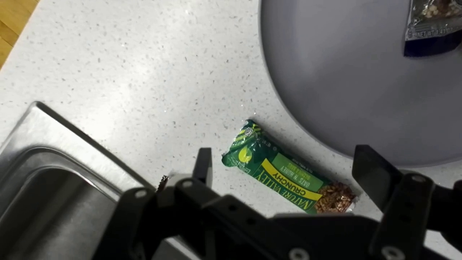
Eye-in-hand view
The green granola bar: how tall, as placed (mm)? It stands 27 mm high.
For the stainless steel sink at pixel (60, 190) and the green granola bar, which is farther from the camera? Farther: the stainless steel sink
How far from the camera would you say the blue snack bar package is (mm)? The camera is 210 mm from the blue snack bar package.
